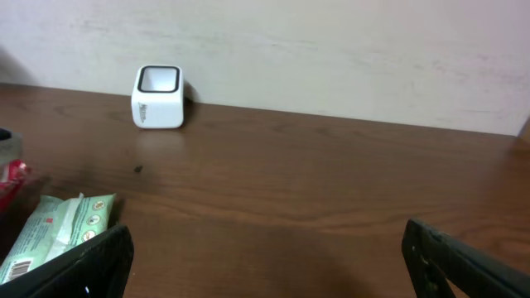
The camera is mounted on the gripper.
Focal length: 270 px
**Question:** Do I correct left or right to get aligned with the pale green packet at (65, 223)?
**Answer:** For the pale green packet at (65, 223), it's left.

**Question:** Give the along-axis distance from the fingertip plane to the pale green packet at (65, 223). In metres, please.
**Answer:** Approximately 0.136 m.

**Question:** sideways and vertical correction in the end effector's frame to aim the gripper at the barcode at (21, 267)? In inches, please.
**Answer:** In the gripper frame, pointing the fingers straight at the barcode at (21, 267) calls for a shift of 8.2 in to the left and 4.7 in down.

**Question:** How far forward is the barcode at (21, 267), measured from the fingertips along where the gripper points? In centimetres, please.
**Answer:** Around 9.3 cm forward.

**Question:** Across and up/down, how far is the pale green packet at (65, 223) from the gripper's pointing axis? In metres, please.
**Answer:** Go 0.197 m to the left and 0.106 m down.

